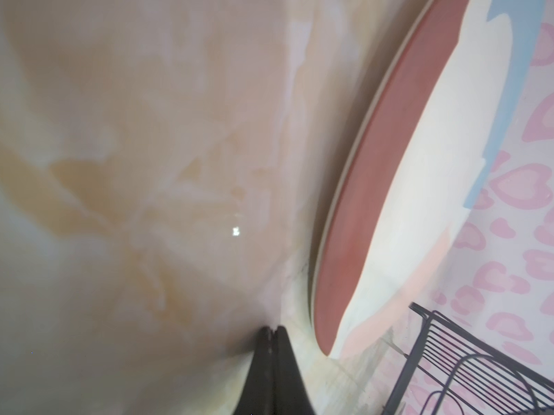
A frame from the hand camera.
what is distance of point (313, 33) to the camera around 6.4cm
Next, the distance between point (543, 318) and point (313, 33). around 64.3cm
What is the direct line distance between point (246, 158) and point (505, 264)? around 59.2cm
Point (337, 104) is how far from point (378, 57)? around 2.6cm
